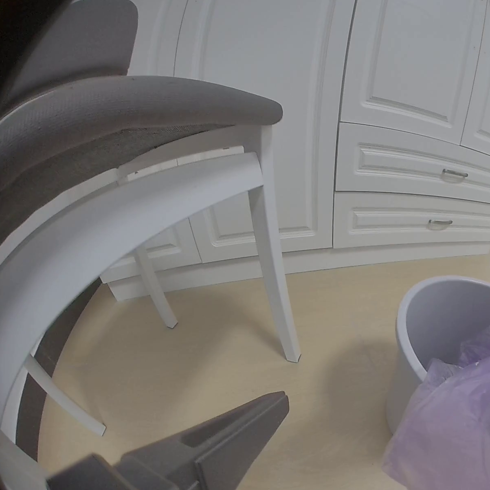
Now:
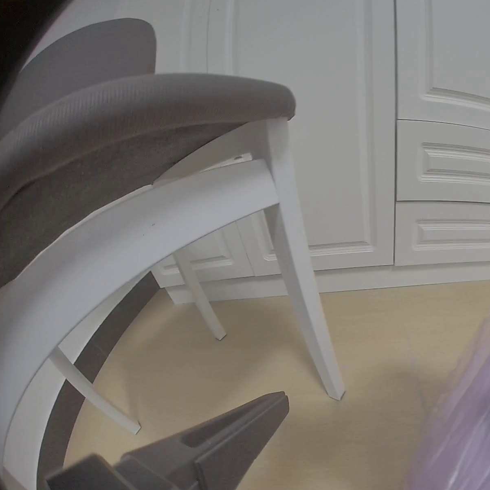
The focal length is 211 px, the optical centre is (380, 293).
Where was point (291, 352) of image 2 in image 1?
[246, 329]
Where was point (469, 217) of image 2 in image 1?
[397, 206]
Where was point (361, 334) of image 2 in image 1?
[309, 308]
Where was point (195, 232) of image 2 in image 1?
[217, 197]
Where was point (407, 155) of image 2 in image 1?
[346, 153]
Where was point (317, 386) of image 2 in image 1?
[275, 354]
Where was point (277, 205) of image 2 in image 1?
[261, 187]
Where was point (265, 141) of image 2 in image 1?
[258, 139]
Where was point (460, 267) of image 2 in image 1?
[390, 249]
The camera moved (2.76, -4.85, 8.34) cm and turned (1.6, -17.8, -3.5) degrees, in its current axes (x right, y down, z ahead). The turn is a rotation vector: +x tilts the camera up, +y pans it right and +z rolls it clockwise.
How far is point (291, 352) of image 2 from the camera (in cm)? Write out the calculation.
Same point in image 1: (246, 329)
Lens distortion: too large to triangulate
Estimated depth ≈ 45.4 cm
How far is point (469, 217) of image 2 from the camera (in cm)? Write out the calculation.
Same point in image 1: (397, 206)
Lens distortion: too large to triangulate
Estimated depth ≈ 52.2 cm
